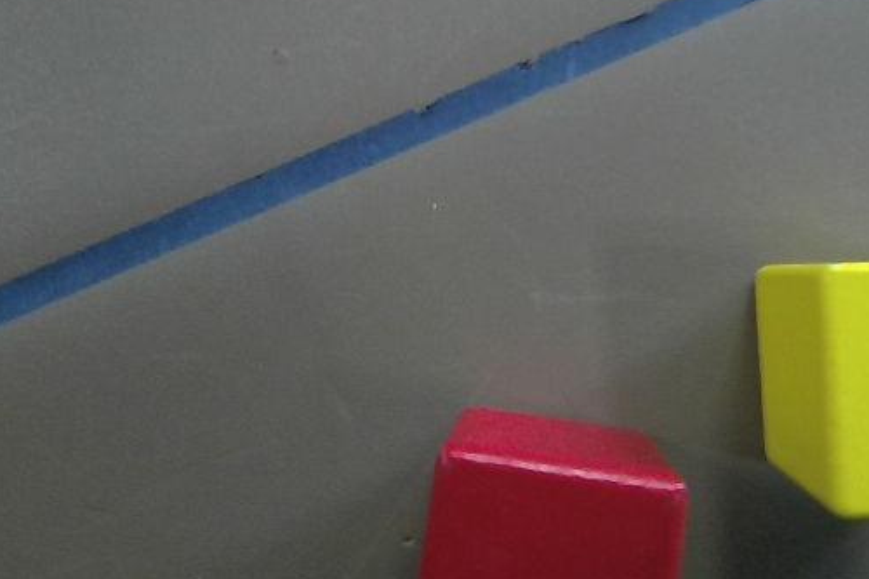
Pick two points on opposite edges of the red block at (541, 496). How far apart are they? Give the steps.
Actual size ≈ 4.9 cm
Opposite edges: (430, 496), (685, 496)
Size in pixels = 685 - 430 = 255 px
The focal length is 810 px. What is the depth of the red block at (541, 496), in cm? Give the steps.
Distance = focal length * actual size / size in pixels = 810 * 4.9 / 255 = 15.6 cm
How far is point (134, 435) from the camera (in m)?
0.20
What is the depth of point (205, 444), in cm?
20.5
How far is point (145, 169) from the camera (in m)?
0.21
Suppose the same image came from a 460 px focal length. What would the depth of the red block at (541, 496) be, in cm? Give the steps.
Distance = focal length * actual size / size in pixels = 460 * 4.9 / 255 = 8.8 cm
